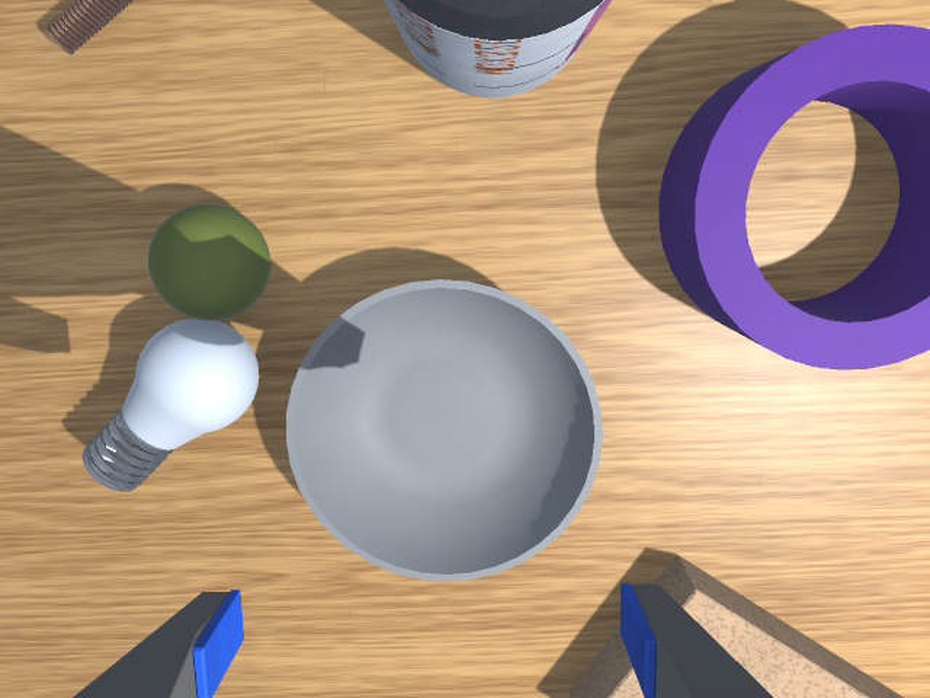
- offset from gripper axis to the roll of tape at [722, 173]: 3.5 inches to the right and 3.9 inches up
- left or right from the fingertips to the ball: left
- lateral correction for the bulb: 3.8 inches to the left
